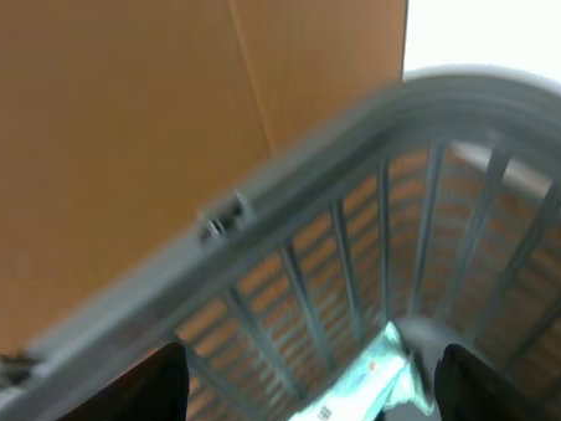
<question>Distance, please: fingertips to the teal packet at (363, 385). (Unit: centimeters)</question>
<answer>26 centimetres.</answer>
